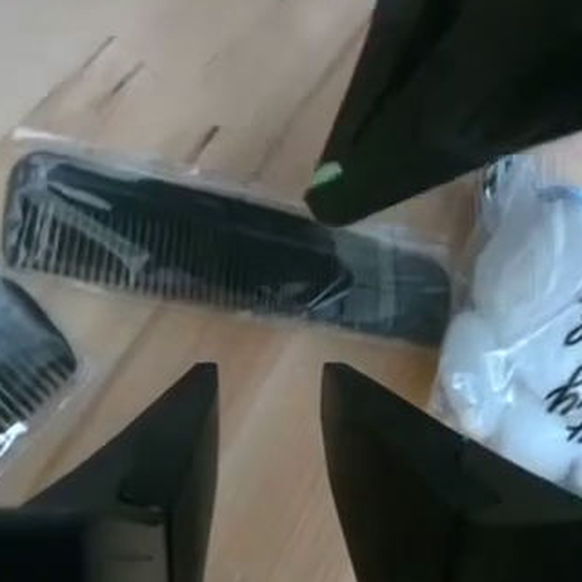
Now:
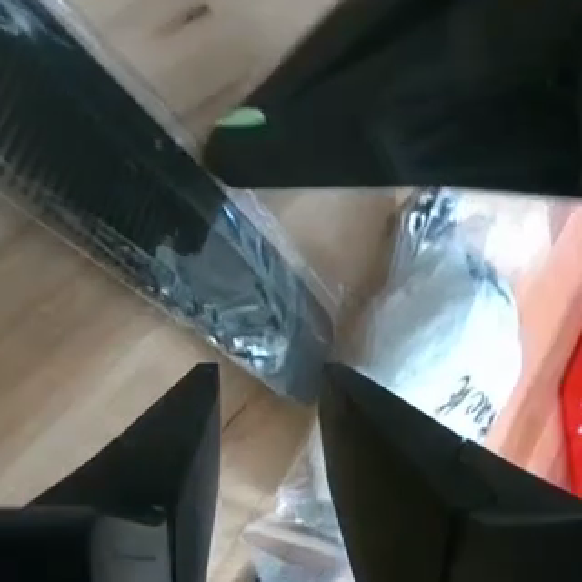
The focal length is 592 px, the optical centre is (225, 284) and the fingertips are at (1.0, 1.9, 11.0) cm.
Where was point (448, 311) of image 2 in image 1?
[532, 238]
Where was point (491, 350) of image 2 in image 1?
out of view
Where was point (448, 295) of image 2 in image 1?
[527, 224]
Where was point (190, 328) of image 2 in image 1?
[312, 326]
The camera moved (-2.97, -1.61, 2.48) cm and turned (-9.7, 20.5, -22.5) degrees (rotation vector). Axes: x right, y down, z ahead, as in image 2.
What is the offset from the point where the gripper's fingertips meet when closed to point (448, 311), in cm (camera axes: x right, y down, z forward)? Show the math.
Match in image 1: (532, 238)
Lens distortion: small
Without the rotation = (532, 238) rotated by (9.7, -20.5, 22.5) degrees = (316, 219)
Parallax in x = 316 - 448 = -132 px
Pixels from centre = 316 - 225 = 91 px
Depth = (focal length · move right - pixels from centre · move ahead) / parallax = (592 · (-2.97) - 91 · 2.48) / (-132) = (-1758.24 - 225.68) / (-132) = -1983.92 / (-132) = 15.0 cm
Right of the camera = (x - centre x) · depth / focal length = (448 - 225) · 15.0 / 592 = 5.7 cm
Down from the camera = (y - centre y) · depth / focal length = (311 - 284) · 15.0 / 592 = 0.7 cm
Offset = (right, down, depth) - fingertips = (5.7, 0.7, 15.0) - (1.0, 1.9, 11.0) = (4.7, -1.2, 4.0) cm
Between the fingers? no
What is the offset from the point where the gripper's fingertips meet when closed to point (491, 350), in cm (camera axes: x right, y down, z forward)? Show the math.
Match in image 1: out of view, so can't triangulate
Estimated depth ≈ 16.4 cm
Right of the camera = (x - centre x) · depth / focal length = (491 - 225) · 16.4 / 592 = 7.4 cm
Down from the camera = (y - centre y) · depth / focal length = (350 - 284) · 16.4 / 592 = 1.8 cm
Offset = (right, down, depth) - fingertips = (7.4, 1.8, 16.4) - (1.0, 1.9, 11.0) = (6.4, -0.1, 5.4) cm
Between the fingers? no
